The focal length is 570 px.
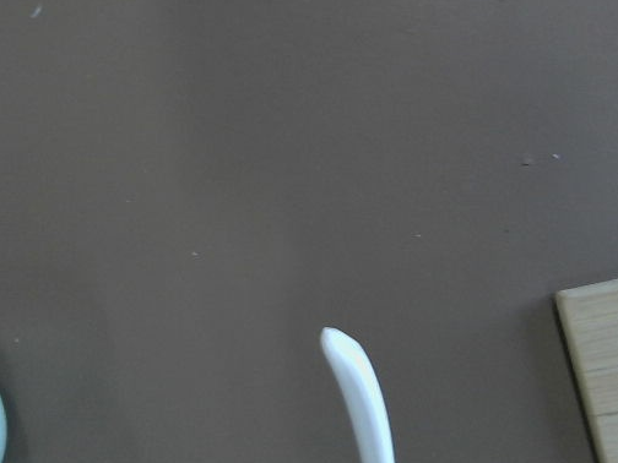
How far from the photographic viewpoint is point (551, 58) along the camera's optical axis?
1.000 ft

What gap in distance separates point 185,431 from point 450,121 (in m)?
0.252

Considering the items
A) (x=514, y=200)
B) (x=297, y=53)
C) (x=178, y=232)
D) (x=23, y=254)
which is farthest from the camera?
(x=23, y=254)

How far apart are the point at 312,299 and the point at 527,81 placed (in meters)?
0.177

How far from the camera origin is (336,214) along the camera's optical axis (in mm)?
338

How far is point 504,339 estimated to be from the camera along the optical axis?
0.315 metres

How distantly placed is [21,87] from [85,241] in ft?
0.380

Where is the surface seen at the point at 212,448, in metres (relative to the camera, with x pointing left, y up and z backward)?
(0.060, -0.136, -0.363)

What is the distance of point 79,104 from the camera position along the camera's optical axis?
38.0 centimetres

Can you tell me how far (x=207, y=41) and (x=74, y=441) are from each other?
27.7 centimetres

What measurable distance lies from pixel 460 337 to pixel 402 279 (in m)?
0.046

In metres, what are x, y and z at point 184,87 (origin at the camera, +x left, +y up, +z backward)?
(0.079, 0.092, -0.361)

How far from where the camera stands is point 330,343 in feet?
0.633

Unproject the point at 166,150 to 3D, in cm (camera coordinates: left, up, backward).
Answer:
(9.1, 5.2, -36.5)

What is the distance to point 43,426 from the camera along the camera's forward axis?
0.393 metres

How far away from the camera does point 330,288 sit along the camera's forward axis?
0.340m

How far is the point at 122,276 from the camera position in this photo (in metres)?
0.375

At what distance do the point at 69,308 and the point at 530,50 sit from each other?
0.330 m

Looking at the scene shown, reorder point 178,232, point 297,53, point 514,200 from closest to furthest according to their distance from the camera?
point 514,200, point 297,53, point 178,232

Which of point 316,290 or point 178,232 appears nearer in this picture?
point 316,290

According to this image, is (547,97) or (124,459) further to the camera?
(124,459)

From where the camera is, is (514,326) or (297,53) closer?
(514,326)

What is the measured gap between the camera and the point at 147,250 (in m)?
0.370
